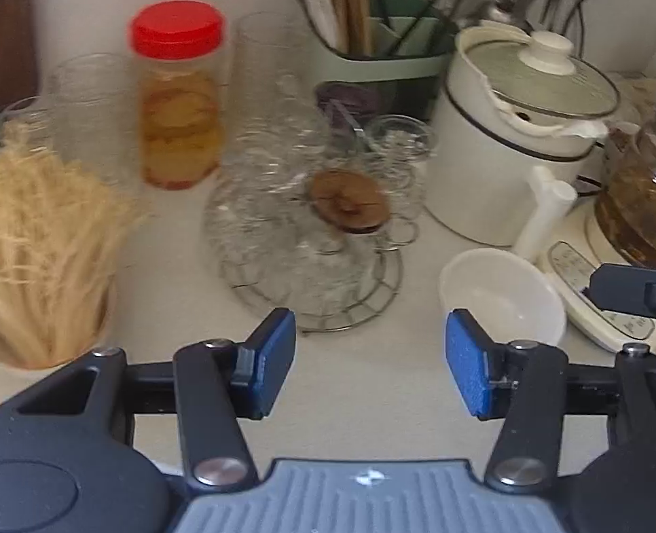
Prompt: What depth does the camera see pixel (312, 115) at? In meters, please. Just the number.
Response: 0.402

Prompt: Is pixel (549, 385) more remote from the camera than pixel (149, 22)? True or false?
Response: False.

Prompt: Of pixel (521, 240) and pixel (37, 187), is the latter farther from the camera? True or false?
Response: False.

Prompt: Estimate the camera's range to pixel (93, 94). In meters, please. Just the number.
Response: 0.354

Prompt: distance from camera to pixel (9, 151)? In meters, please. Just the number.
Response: 0.309

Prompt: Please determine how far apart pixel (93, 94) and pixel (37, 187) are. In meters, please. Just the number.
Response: 0.091

